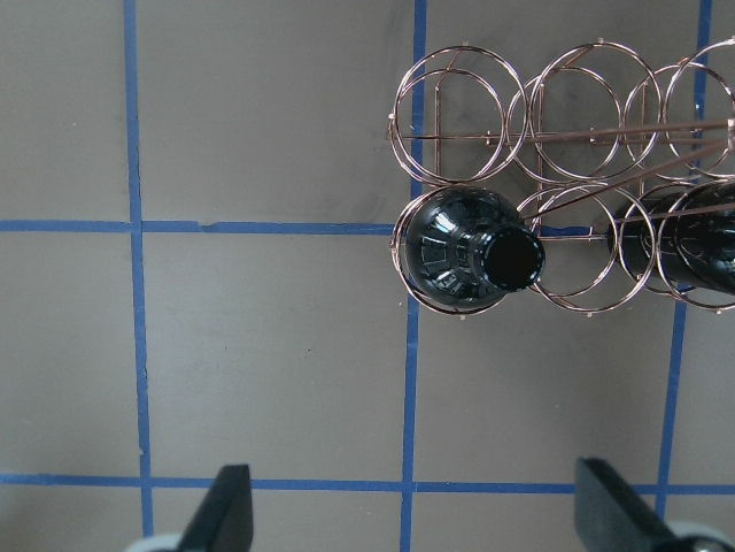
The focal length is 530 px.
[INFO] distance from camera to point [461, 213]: 0.294 m
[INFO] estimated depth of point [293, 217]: 0.466 m
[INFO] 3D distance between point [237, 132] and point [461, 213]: 0.248 m
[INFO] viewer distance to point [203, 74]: 0.449 m
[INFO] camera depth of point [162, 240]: 0.469 m
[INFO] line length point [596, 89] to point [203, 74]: 0.334 m
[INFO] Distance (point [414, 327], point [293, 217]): 0.145 m
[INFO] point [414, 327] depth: 0.478 m
